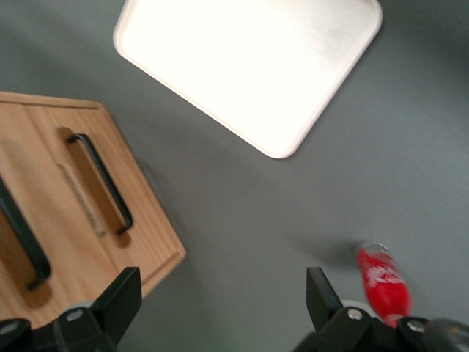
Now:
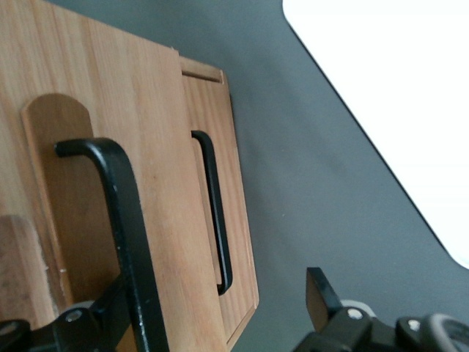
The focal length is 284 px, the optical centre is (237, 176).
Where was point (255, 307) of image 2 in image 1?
[182, 255]
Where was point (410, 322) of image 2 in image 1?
on the gripper
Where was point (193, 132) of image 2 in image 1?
[75, 136]
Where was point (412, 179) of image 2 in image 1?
[228, 120]
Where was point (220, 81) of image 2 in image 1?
[98, 108]
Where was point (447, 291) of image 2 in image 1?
[280, 180]
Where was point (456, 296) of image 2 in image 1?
[285, 181]
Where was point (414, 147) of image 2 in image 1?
[221, 102]
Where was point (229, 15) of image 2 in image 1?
[91, 67]
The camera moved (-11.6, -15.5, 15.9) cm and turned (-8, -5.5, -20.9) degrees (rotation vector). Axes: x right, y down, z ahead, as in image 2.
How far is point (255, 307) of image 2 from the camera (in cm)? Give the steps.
In image 1: (182, 255)
Lens distortion: small
Without the rotation = (182, 255) rotated by (8, 5.5, 20.9) degrees = (194, 195)
Disparity in y = 195 − 307 = -112 px
Pixels from centre = 195 − 176 = 19 px
Depth = (focal length × move down − pixels from centre × move ahead) / disparity = (284 × (-15.5) − 19 × 15.9) / (-112) = (-4402 − 302.1) / (-112) = -4704.1 / (-112) = 42.0 cm
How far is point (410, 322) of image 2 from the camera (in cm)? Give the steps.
In image 1: it moves with the camera, so can't triangulate
Depth ≈ 9.1 cm
